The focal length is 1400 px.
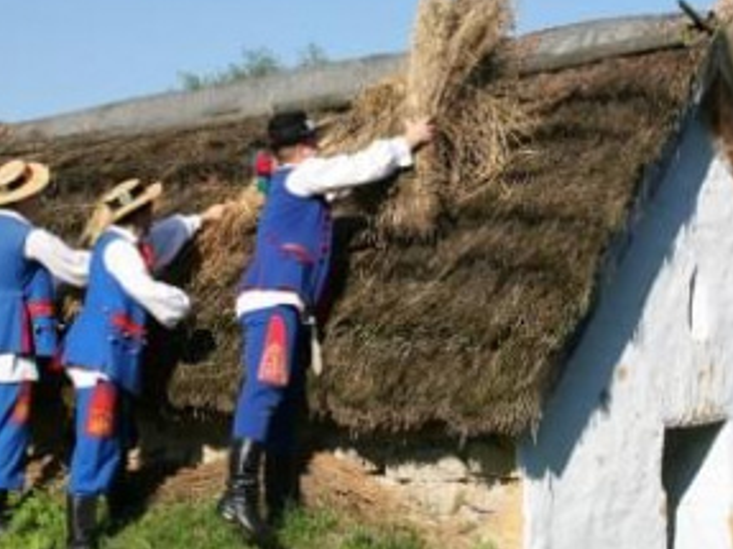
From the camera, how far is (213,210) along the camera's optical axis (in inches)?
316

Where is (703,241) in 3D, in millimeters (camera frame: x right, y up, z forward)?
(1993, 197, 8296)

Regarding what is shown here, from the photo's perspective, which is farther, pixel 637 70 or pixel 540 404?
pixel 637 70

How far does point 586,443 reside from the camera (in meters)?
7.17

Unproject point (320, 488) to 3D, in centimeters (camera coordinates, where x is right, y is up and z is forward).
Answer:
(-23, -108, 706)

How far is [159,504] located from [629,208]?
2.83 meters

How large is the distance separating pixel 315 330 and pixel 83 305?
135 cm

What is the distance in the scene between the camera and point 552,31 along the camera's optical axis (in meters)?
8.72

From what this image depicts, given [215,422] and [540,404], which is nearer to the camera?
[540,404]

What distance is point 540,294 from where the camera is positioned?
658 cm

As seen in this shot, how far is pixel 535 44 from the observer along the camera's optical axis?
8.66 meters

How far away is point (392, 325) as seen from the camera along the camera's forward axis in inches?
268

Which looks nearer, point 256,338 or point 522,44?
point 256,338

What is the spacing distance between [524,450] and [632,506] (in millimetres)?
1192

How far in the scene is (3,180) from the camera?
724cm

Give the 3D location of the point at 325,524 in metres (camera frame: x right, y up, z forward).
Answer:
(-0.20, -1.21, 6.83)

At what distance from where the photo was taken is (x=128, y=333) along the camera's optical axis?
6.79 metres

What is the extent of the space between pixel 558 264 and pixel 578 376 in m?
0.73

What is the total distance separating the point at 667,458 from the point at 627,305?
1.87 m

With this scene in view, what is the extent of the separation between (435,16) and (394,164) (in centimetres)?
116

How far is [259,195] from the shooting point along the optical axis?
7914 mm
